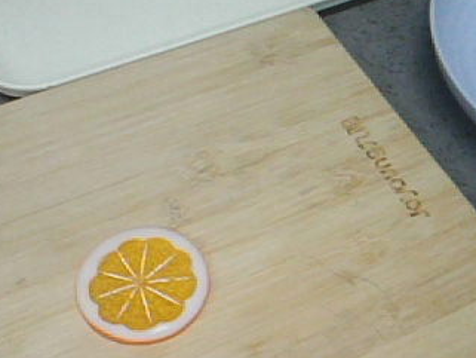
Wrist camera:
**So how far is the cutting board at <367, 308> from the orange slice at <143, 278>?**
~9.8 cm

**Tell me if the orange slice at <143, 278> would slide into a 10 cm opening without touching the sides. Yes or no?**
yes

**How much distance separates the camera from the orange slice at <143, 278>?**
~31.7 cm

